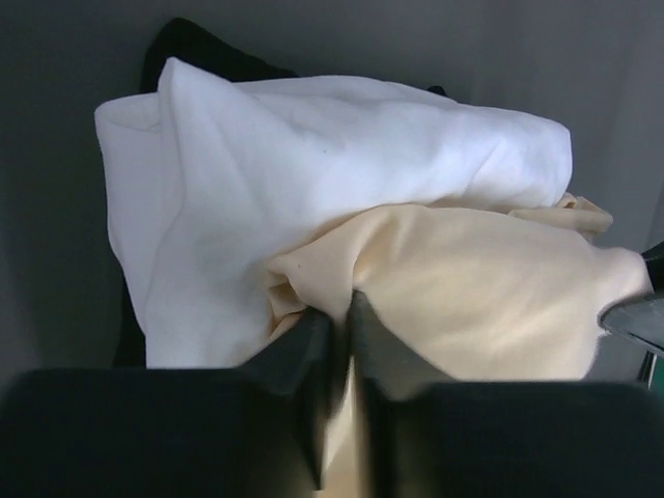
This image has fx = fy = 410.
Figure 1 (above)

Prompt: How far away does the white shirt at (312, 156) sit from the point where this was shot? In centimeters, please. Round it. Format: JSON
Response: {"answer_cm": 12}

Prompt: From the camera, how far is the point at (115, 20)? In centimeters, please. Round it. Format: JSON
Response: {"answer_cm": 18}

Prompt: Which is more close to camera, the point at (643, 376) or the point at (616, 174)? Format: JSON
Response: {"answer": "point at (616, 174)"}

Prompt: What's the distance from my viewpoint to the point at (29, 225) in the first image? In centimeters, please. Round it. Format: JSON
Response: {"answer_cm": 19}

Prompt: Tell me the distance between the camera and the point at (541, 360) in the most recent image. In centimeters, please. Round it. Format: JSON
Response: {"answer_cm": 19}

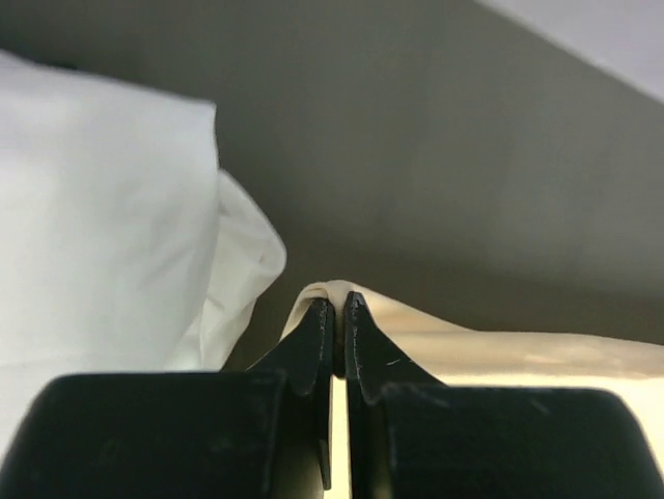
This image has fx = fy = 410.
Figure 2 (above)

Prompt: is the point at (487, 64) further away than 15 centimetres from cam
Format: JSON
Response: {"answer": true}

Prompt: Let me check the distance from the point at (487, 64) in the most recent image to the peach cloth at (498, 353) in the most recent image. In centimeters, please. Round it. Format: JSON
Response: {"answer_cm": 17}

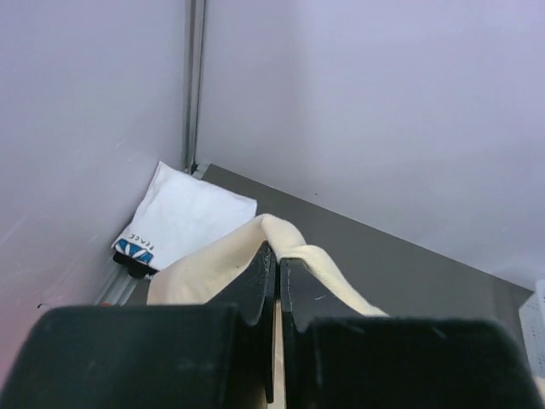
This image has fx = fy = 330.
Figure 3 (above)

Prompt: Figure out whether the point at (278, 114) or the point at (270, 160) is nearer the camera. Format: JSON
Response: {"answer": "point at (278, 114)"}

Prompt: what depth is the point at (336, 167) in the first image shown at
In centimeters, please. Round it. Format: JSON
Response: {"answer_cm": 13}

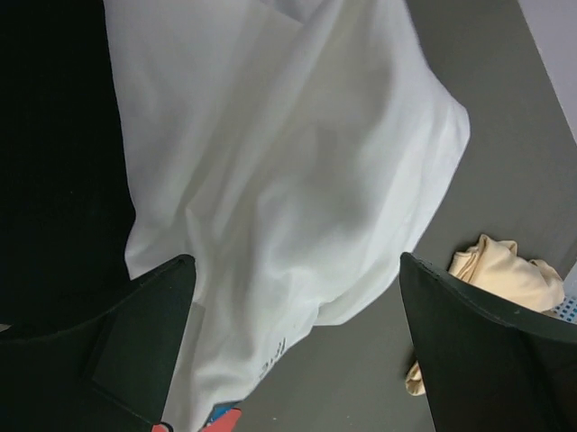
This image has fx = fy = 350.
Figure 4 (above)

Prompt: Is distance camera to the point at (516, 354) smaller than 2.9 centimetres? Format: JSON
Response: {"answer": false}

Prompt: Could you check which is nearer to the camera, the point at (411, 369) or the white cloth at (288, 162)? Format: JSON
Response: {"answer": "white cloth at (288, 162)"}

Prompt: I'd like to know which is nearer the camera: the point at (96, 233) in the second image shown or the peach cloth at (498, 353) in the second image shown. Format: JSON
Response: {"answer": "point at (96, 233) in the second image shown"}

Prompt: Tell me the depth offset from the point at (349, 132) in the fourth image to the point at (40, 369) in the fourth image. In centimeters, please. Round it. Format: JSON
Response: {"answer_cm": -12}

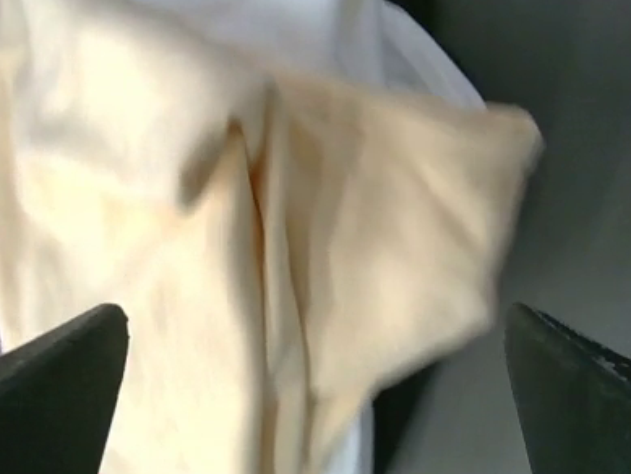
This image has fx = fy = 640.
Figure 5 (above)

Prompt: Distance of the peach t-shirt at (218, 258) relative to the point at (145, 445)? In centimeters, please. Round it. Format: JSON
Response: {"answer_cm": 10}

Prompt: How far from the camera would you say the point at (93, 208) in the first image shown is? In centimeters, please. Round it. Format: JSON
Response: {"answer_cm": 20}

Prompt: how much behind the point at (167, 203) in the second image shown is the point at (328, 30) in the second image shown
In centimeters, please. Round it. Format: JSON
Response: {"answer_cm": 8}

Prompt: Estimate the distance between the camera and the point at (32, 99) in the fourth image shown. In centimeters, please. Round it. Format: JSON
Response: {"answer_cm": 16}

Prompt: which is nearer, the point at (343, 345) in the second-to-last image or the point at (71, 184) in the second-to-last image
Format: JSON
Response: {"answer": "point at (71, 184) in the second-to-last image"}

